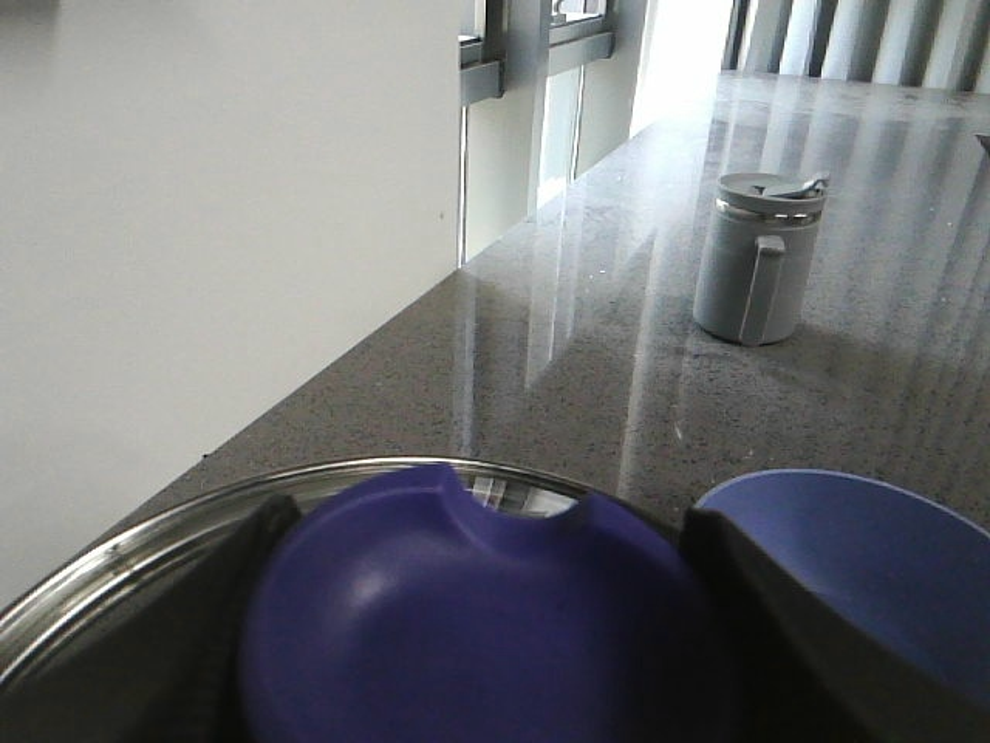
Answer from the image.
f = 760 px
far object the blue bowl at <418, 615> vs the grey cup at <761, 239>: grey cup
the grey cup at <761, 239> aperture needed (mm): 80
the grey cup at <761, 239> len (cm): 14.2
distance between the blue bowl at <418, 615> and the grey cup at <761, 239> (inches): 21.5
